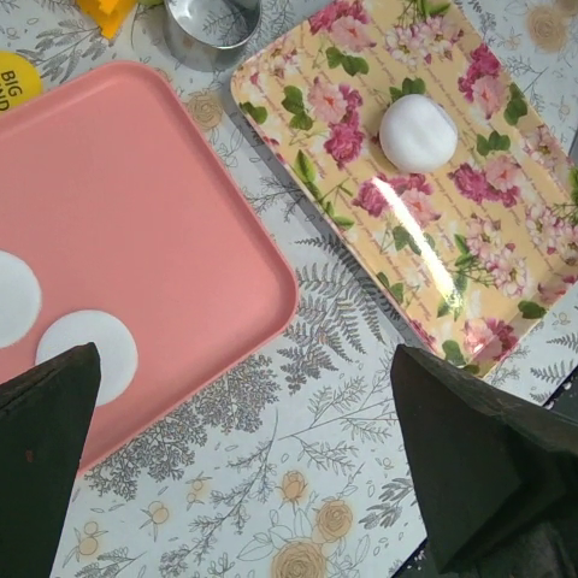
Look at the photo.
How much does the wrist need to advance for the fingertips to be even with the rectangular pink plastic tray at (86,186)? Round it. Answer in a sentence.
Counting only the direction the gripper points, the rectangular pink plastic tray is ahead of the jaw tips by 0.20m.
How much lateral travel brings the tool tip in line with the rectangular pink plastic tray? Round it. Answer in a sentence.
Laterally, the rectangular pink plastic tray lies away from the gripper tips by 0.11m to the left.
